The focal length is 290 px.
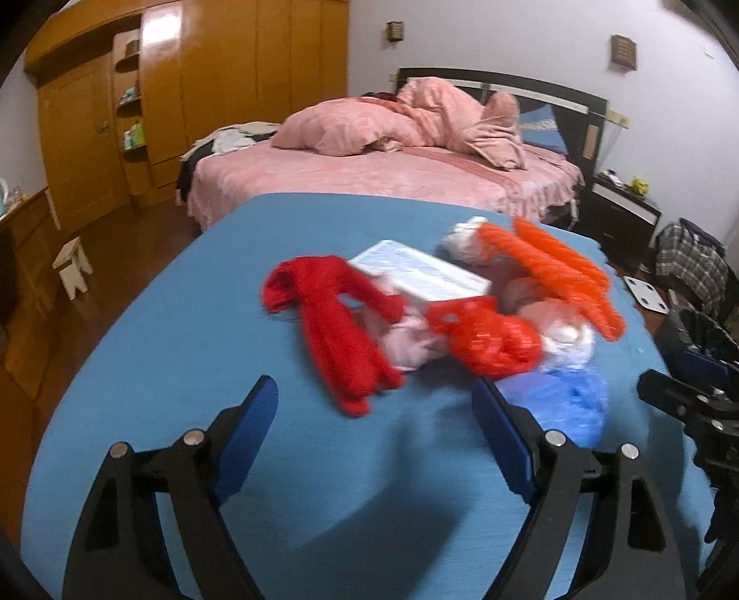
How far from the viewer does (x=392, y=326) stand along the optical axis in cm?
17.6

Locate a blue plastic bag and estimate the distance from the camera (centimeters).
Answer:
[568,402], 12.6 centimeters

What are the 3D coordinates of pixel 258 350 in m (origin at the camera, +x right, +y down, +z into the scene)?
(-0.082, 0.037, 0.201)

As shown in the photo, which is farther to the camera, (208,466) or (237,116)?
(237,116)

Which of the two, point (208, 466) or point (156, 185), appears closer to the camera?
point (208, 466)

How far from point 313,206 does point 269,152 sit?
2.735 ft

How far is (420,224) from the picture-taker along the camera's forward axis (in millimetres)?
366

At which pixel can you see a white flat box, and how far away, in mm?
(421, 274), 223 mm

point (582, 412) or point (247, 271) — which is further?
point (247, 271)

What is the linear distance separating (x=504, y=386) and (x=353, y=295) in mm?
107

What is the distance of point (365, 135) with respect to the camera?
33.38 inches

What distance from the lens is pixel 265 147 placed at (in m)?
1.147

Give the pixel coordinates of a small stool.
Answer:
(72,265)

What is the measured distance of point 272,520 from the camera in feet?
0.363

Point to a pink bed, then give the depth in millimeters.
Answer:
(373, 180), 675 millimeters

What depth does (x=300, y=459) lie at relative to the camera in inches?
5.53

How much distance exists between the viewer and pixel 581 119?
1.301 metres

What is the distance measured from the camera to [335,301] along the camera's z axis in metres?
0.181

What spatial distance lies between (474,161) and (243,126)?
4.305 feet

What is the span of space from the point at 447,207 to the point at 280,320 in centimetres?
31.3

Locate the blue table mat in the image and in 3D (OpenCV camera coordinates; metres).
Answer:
(184, 350), at (-0.148, 0.040, 0.197)

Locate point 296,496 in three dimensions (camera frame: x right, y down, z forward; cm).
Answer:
(-3.8, 10.2, 12.3)

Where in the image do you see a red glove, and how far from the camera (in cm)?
(335, 326), 16.7 cm
